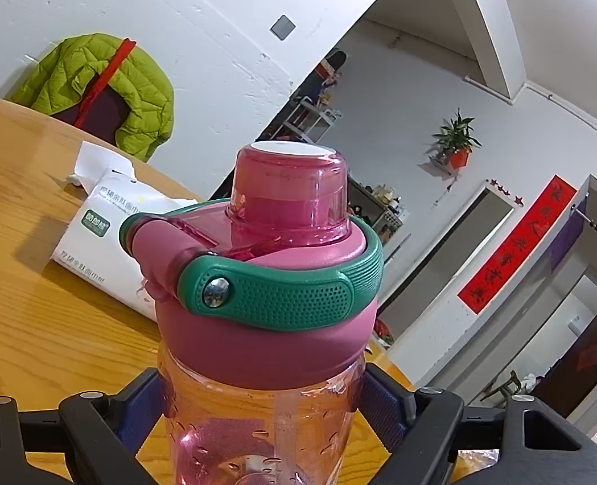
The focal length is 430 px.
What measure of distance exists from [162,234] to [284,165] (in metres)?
0.033

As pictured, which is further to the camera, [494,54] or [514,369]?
[514,369]

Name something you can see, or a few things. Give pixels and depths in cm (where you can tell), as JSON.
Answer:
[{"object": "green jacket", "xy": [147, 92], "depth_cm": 127.7}, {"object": "clear pink water bottle", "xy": [262, 419]}]

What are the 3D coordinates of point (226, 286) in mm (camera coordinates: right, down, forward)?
(-15, 10, 91)

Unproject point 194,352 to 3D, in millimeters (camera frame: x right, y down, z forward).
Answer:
(-25, 27, 100)

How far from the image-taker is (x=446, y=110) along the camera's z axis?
10.225 ft

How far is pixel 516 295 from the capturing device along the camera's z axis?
310.4 cm

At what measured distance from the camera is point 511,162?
2726 mm

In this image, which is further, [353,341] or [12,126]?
[12,126]

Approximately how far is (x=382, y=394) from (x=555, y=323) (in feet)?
14.264

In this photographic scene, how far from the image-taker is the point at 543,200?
253.3cm

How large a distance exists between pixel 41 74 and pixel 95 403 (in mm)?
1366

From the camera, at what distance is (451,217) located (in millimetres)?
2878

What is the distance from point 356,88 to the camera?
3.666m

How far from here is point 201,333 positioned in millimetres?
97

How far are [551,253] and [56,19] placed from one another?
3.382 metres

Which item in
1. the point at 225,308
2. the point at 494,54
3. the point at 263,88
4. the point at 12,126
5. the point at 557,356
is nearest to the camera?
the point at 225,308

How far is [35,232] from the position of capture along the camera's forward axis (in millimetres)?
299
